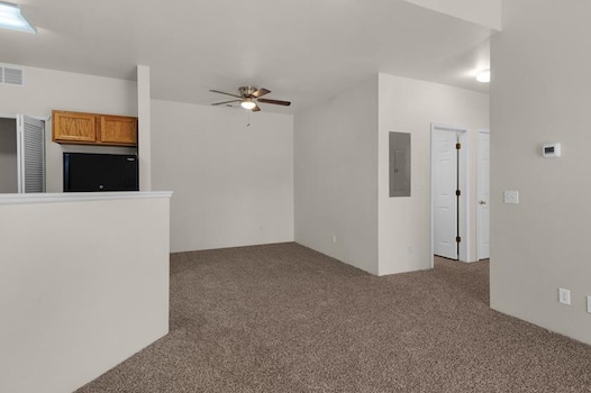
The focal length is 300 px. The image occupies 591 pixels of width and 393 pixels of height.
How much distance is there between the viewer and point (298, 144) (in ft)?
21.2

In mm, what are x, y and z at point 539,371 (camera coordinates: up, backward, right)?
(-1184, -2088, 1665)

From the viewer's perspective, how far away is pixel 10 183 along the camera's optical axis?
3957mm

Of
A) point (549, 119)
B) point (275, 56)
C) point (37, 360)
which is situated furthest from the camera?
point (275, 56)

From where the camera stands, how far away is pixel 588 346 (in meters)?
2.40

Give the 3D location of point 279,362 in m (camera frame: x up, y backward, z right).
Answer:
(-1.19, -2.23, -0.12)

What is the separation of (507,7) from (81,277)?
4.27 m

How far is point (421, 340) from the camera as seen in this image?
2495 millimetres

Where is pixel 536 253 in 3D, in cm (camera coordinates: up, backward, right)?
(-51, -276, 221)

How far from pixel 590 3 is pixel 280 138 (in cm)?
501

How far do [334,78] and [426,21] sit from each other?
1697 millimetres

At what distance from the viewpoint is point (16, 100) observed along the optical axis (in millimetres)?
3858

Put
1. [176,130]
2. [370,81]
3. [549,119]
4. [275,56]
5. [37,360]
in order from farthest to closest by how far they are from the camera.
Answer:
1. [176,130]
2. [370,81]
3. [275,56]
4. [549,119]
5. [37,360]

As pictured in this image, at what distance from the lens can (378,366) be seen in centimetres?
215

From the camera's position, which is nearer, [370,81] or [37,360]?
[37,360]

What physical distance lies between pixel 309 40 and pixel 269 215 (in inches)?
158

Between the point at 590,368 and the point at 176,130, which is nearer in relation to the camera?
the point at 590,368

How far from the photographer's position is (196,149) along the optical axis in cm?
577

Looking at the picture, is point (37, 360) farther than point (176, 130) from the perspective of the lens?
No

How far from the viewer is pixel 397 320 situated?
9.41 feet

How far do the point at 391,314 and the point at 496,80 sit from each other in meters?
2.59

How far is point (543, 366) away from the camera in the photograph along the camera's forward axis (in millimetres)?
2141

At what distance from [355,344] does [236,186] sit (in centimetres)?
432
